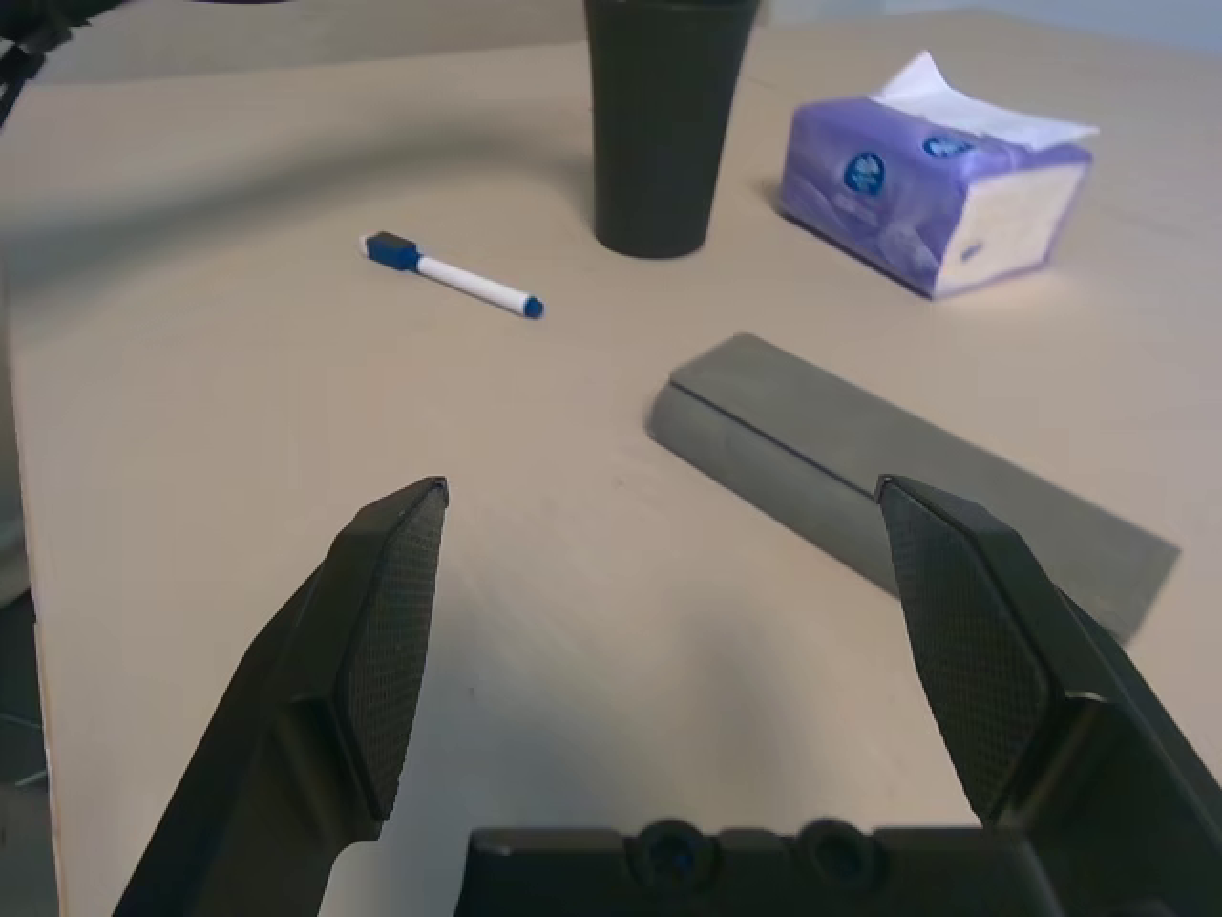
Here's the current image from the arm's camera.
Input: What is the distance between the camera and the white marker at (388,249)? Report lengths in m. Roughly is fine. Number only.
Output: 0.37
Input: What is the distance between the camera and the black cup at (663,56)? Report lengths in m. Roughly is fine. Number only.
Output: 0.32
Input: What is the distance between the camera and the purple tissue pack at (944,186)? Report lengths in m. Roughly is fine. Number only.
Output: 0.34
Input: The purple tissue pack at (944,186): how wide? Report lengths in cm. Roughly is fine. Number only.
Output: 15
